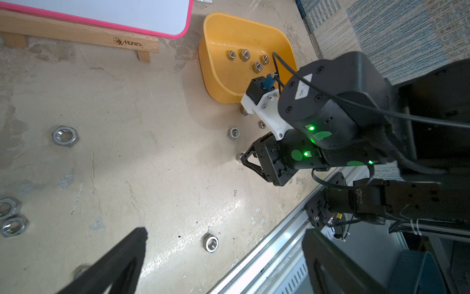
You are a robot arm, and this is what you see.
<question>Find the gripper displacement, left-right and up-down in the camera view, that aligns it with the nut located at (211, 243). Measure in millimetres. Reply in plain English.</question>
<answer>Relative to where the gripper currently aims, the nut located at (211, 243) lies 28 mm left and 192 mm down.</answer>
<question>What's the forward offset of the nut located at (211, 243) from the fingertips along the tool axis? Measure in millimetres. Reply in plain English.</question>
<answer>Only counting the approach direction, the nut located at (211, 243) is forward of the fingertip plane by 122 mm.</answer>
